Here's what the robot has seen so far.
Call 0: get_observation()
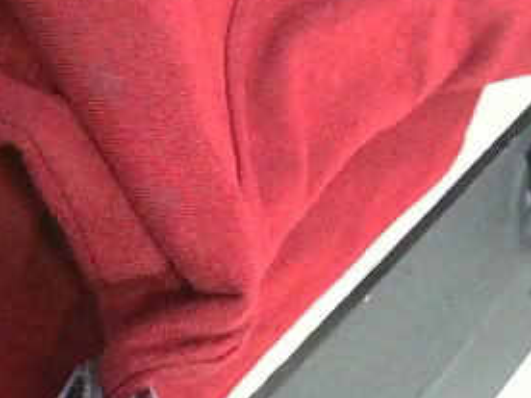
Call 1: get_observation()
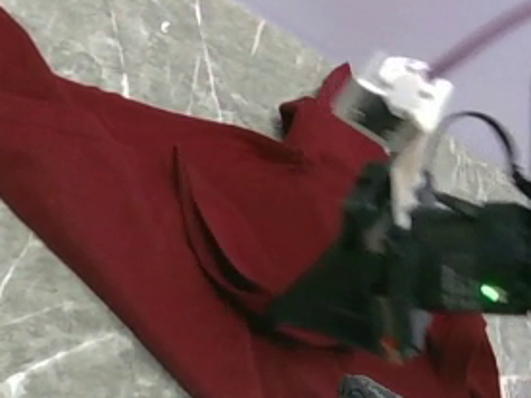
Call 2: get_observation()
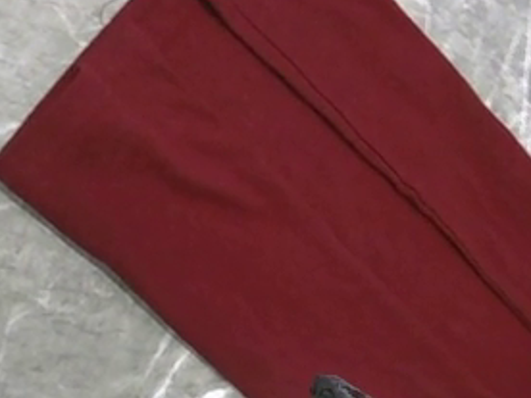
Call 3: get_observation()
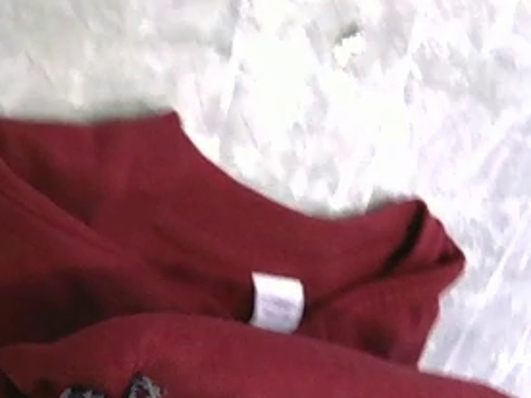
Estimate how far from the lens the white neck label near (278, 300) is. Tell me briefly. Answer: About 25.2cm.
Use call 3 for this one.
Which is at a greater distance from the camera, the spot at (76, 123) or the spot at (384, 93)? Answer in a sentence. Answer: The spot at (384, 93) is further.
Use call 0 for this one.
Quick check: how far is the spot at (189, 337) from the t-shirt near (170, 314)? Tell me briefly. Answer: Best guess: 0.5cm.
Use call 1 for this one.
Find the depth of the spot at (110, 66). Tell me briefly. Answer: Depth: 58.7cm.
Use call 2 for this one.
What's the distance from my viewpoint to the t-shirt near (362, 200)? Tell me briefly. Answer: Close to 45.8cm.
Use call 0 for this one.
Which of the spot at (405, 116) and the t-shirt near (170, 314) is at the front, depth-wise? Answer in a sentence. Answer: The t-shirt near (170, 314) sits closer.
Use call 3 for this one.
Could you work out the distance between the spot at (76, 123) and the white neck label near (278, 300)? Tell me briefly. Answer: Just about 10.2cm.
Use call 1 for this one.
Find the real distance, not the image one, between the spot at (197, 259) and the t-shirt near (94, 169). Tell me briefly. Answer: Looks like 9.6cm.
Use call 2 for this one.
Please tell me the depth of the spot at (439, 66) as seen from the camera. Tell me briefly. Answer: Maybe 51.0cm.
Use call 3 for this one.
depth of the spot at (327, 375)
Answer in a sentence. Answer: I'd say 19.6cm.
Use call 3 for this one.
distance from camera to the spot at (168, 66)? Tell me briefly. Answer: Depth: 20.1cm.
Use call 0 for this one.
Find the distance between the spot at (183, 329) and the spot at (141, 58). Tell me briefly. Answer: Approximately 4.7cm.
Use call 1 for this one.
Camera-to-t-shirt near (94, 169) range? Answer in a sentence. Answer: That's 51.5cm.
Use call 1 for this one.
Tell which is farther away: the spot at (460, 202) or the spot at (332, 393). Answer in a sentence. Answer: The spot at (332, 393) sits farther back.
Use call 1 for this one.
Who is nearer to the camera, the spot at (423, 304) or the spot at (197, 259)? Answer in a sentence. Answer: Pretty sure it's the spot at (423, 304).
